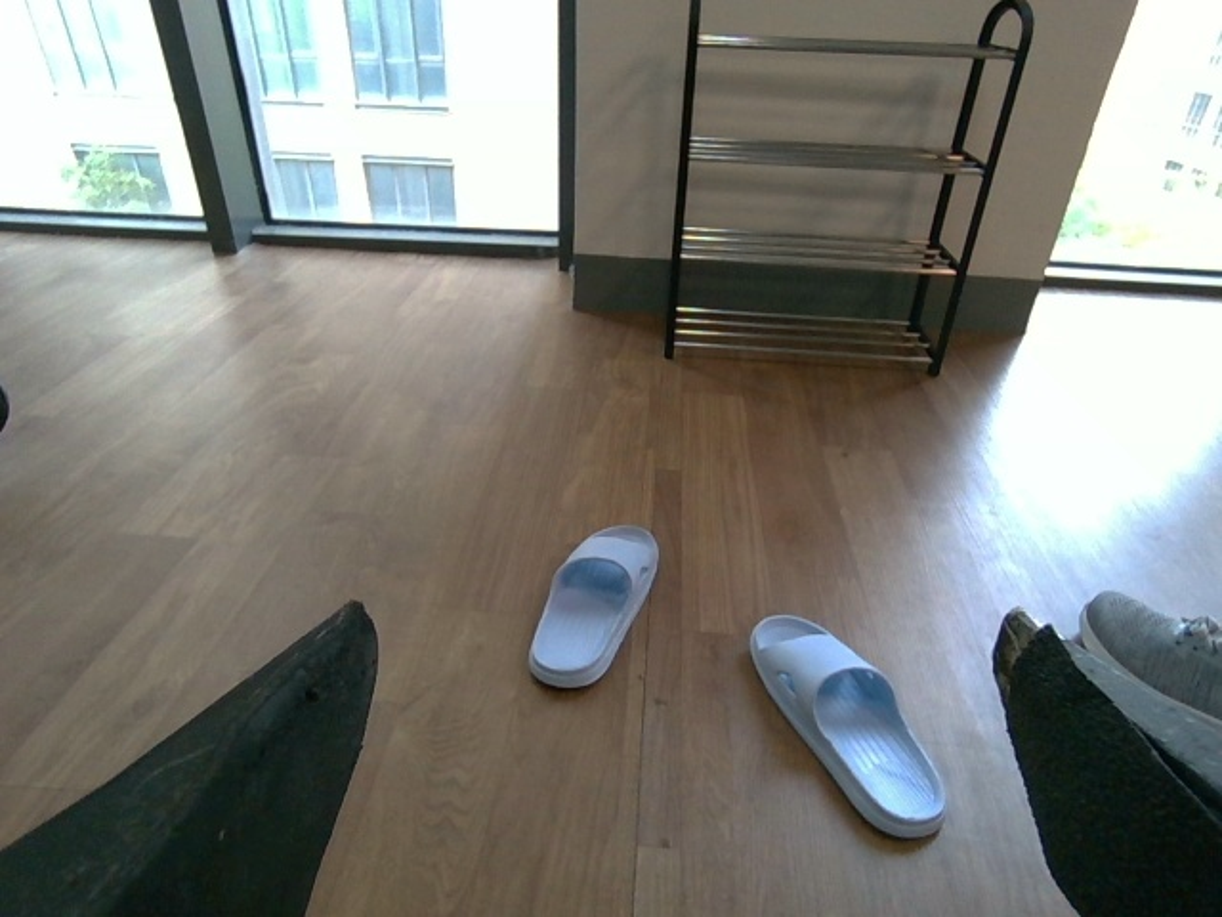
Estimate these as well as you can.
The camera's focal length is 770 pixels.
If the pale blue slide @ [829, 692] slid into the grey sneaker, which way would the grey sneaker get knocked from the camera's view, left or right? right
Sweeping across the picture rightward, which of the pale blue slide or the grey sneaker gets touched first? the pale blue slide
